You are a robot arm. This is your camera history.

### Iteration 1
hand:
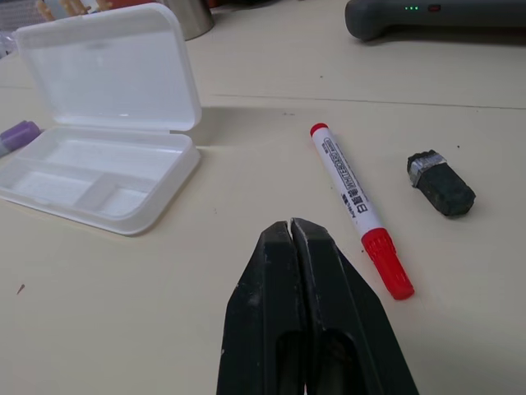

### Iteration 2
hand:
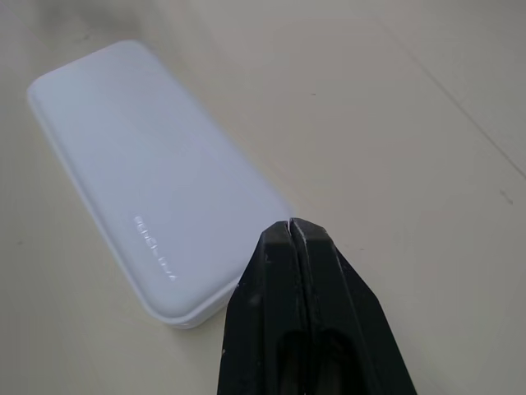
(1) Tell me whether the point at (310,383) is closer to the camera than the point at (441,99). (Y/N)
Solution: Y.
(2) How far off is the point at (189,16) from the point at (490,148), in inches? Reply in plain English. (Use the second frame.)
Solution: Approximately 10.8 in.
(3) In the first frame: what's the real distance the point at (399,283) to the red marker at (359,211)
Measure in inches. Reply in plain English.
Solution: 1.7 in
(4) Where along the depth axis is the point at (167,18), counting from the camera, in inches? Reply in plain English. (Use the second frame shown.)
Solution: Close to 11.4 in.
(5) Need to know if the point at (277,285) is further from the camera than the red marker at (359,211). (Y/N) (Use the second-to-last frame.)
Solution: N.
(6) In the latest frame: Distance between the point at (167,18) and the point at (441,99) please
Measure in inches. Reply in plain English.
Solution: Roughly 9.8 in in a straight line.
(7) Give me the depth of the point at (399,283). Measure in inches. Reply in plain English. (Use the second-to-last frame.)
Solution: I'd estimate 5.6 in.
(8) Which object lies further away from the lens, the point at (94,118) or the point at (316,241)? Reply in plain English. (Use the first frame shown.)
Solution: the point at (94,118)
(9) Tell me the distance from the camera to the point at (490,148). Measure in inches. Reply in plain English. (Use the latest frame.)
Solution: 9.4 in.
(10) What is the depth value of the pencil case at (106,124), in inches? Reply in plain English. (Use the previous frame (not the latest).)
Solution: Estimated at 12.3 in.
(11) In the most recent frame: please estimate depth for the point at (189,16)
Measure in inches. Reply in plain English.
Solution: The camera is 11.5 in from the point at (189,16).
